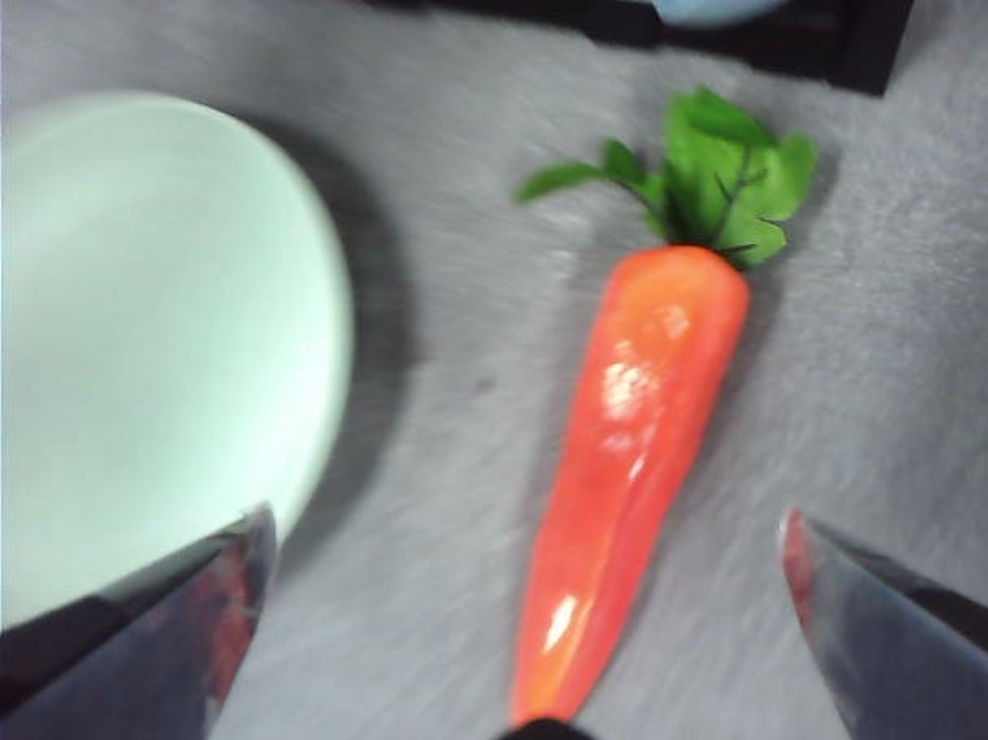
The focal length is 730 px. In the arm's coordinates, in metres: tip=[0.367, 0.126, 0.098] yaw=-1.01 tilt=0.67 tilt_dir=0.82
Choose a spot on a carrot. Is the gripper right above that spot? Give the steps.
Carrot: pixel (671, 317)
Going straight down, the gripper lands at: (577, 548)
Error right in the image ≈ 0.026 m
Error up in the image ≈ 0.057 m
Image right, in the arm's axes = (cos(yaw), sin(yaw)) = (cos(-1.01), sin(-1.01)) = (0.532, -0.847)
Image up, in the arm's axes = (-sin(yaw), cos(yaw)) = (0.847, 0.532)
Move = error right · image right + error up · image up = 0.026 · (0.532, -0.847) + 0.057 · (0.847, 0.532) = (0.062, 0.008) m
Target = tip + move = (0.367, 0.126) + (0.062, 0.008) = (0.429, 0.134) m
Length of the move = √(0.062² + 0.008²) = 0.063 m
Lined up (within 0.02 m)? 0.063 ≥ 0.02, so no
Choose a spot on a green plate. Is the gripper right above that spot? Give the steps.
Green plate: pixel (179, 293)
Going straight down, the gripper lands at: (577, 548)
Error right in the image ≈ -0.144 m
Error up in the image ≈ 0.090 m
Image right, in the arm's axes = (cos(yaw), sin(yaw)) = (cos(-1.01), sin(-1.01)) = (0.532, -0.847)
Image up, in the arm's axes = (-sin(yaw), cos(yaw)) = (0.847, 0.532)
Move = error right · image right + error up · image up = -0.144 · (0.532, -0.847) + 0.090 · (0.847, 0.532) = (0.000, 0.170) m
Target = tip + move = (0.367, 0.126) + (0.000, 0.170) = (0.367, 0.296) m
Length of the move = √(0.000² + 0.170²) = 0.170 m
Lined up (within 0.02 m)? 0.170 ≥ 0.02, so no
